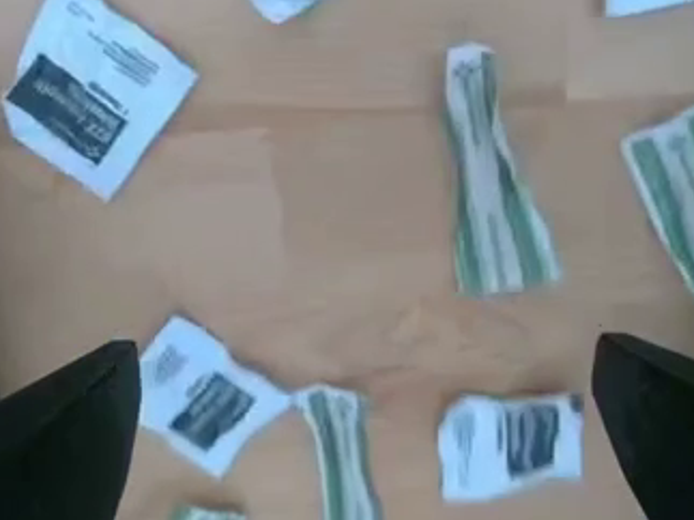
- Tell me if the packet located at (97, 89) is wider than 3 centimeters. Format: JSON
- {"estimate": true}
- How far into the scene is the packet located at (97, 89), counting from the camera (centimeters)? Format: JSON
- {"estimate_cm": 21.7}
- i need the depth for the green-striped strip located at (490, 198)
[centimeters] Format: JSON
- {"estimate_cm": 22.8}
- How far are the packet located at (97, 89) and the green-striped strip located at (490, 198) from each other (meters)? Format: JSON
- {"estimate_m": 0.130}
